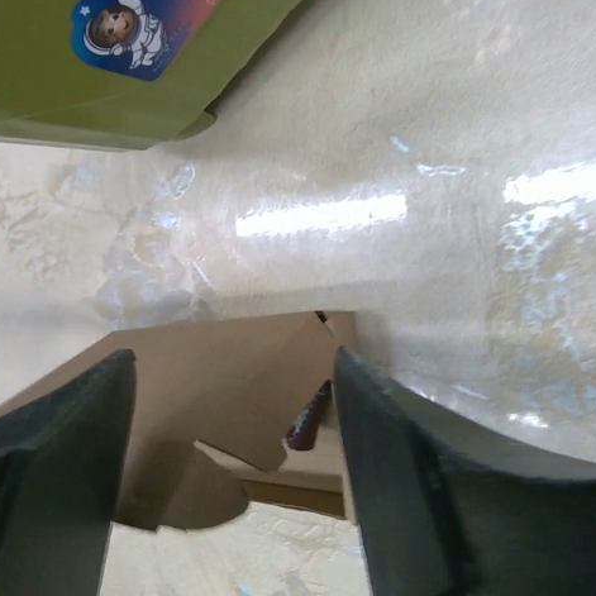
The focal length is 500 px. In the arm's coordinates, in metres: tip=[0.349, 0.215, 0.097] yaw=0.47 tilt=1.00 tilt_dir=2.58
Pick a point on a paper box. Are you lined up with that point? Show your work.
Paper box: at (224, 386)
Going straight down, the gripper lands at: (296, 344)
Error right in the image ≈ -0.009 m
Error up in the image ≈ -0.012 m
Image right, in the arm's axes = (cos(yaw), sin(yaw)) = (cos(0.47), sin(0.47)) = (0.892, 0.453)
Image up, in the arm's axes = (-sin(yaw), cos(yaw)) = (-0.453, 0.892)
Move = error right × image right + error up × image up = -0.009 × (0.892, 0.453) + (-0.012) × (-0.453, 0.892) = (-0.003, -0.015) m
Goal = tip + move = (0.349, 0.215) + (-0.003, -0.015) = (0.346, 0.200) m
Distance to move = √((-0.003)² + (-0.015)²) = 0.015 m
Lined up (within 0.02 m)? 0.015 < 0.02, so yes
